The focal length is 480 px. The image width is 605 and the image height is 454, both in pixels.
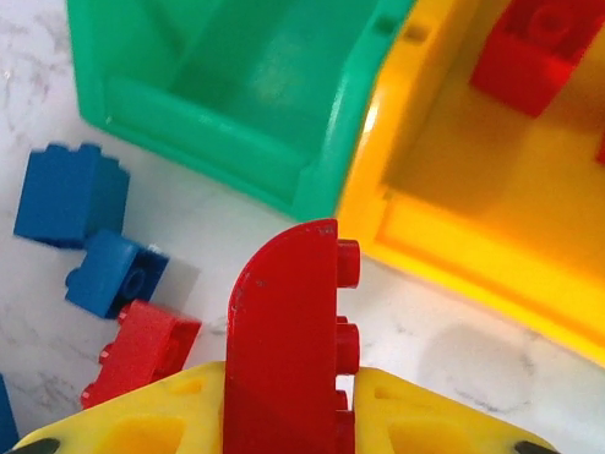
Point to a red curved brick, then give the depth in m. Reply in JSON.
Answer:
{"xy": [289, 350], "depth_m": 0.083}

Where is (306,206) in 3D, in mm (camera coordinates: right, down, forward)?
(1, -8, 175)

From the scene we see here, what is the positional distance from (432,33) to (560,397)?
141 mm

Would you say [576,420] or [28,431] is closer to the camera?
[576,420]

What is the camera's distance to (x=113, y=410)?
0.237 feet

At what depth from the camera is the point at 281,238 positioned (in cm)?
8.6

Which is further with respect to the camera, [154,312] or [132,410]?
[154,312]

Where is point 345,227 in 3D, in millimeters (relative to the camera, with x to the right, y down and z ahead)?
(15, 0, 172)

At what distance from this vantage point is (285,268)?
0.09m

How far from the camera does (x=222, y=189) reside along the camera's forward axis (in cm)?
22.1

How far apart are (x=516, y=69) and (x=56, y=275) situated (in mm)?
216

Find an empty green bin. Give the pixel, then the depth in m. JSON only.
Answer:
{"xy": [250, 32], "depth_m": 0.236}

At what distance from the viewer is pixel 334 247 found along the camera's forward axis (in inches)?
3.36

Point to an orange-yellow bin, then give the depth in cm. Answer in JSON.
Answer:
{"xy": [483, 154], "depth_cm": 20.5}

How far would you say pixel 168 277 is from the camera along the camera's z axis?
0.704 ft

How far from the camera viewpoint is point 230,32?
23.7 centimetres

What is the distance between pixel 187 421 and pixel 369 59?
0.11m

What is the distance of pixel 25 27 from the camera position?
0.26m

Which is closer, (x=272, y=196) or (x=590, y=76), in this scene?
(x=272, y=196)

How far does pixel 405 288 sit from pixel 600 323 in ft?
0.23
